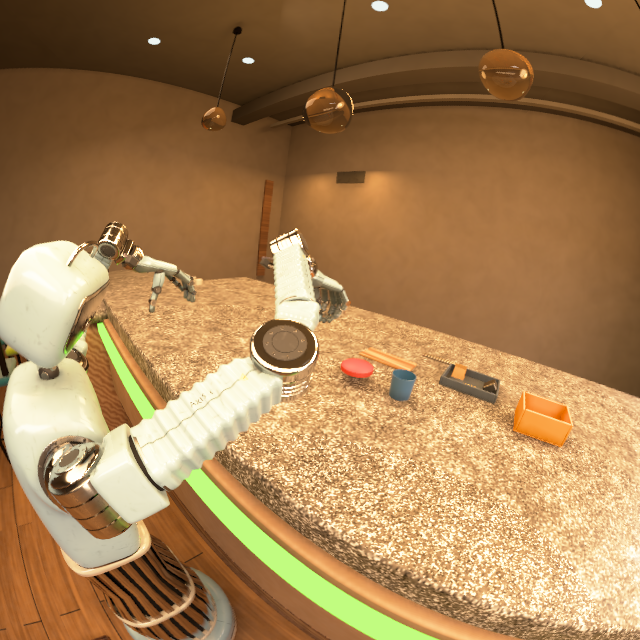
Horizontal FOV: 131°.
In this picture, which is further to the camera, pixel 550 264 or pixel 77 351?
pixel 550 264

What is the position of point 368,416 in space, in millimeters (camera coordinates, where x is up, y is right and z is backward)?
(-258, 130, -714)

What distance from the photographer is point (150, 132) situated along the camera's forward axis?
3085 millimetres

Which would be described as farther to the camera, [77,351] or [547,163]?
[547,163]

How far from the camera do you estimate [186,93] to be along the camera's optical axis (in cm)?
321.1

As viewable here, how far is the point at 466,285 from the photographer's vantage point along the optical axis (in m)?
3.655

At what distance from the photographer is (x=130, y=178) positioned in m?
3.147

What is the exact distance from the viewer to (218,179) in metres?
4.337

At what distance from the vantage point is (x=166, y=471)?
0.233 metres

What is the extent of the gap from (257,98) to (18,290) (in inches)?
210.40

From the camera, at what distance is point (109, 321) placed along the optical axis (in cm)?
135.5

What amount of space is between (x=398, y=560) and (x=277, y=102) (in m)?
4.805

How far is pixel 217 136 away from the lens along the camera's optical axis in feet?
13.098

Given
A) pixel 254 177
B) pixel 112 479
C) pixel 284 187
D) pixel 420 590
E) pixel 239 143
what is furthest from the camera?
pixel 284 187

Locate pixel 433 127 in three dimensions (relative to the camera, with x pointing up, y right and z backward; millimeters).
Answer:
(3011, 1776, -3422)

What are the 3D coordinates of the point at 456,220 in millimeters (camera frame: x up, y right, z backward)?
(1444, 1982, -3571)

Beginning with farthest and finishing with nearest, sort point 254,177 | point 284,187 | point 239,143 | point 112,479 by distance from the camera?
point 284,187 → point 254,177 → point 239,143 → point 112,479

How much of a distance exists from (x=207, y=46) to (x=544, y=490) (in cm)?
461.7

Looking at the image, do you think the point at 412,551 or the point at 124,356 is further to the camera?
the point at 124,356

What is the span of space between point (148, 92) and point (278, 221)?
374.6 cm

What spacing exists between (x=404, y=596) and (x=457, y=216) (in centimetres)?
423.0

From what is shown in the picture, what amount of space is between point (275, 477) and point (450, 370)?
32.71 inches

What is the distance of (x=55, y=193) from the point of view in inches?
90.98
